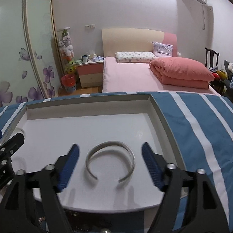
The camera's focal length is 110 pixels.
When you look at this picture and think about how far things are from the camera, which would you say is nearer, the wide open silver cuff at pixel 111,161 or the point at 193,46? Tell me briefly.
The wide open silver cuff at pixel 111,161, by the look of it.
When you look at this picture and think about how far things are from the camera, which would you say is nearer, the point at 131,95 or the point at 140,73? Tell me briefly.
The point at 131,95, by the look of it.
When you look at this picture and think about how far things are from the camera, which would you say is nearer, the point at 29,102 or the point at 122,195? Tell me briefly.
The point at 122,195, by the look of it.
When you look at this picture and think about how far things are from the camera, which would you say is nearer, the point at 112,206 or the point at 139,50? Tell me briefly.
The point at 112,206, by the look of it.
I want to know how far the wide open silver cuff at pixel 111,161 is from the point at 139,50. Tell me briefly.
It's about 2096 mm.
Find the real distance, not the image one, between the point at 140,73 and the point at 112,206. Tell me briefly.
They're about 1281 mm apart.
